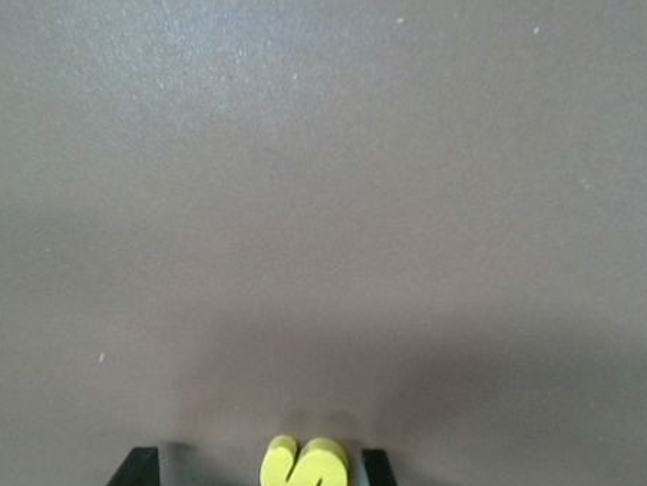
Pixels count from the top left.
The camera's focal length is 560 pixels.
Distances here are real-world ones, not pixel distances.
How far from pixel 293,40 is pixel 334,422?
=> 0.106 m
Using depth, how far is pixel 607,476 from pixel 588,337?
=> 0.040 m
I'm wondering how far pixel 400,45 is from pixel 639,273.
=> 0.087 m
In this picture, how far from the camera is pixel 607,476?
=> 0.152 m
Where along the depth axis is pixel 639,273, counting from the camera?
=> 0.149 m
Please tell me the depth of pixel 400,45 as seen from the camera.
=> 0.149 m
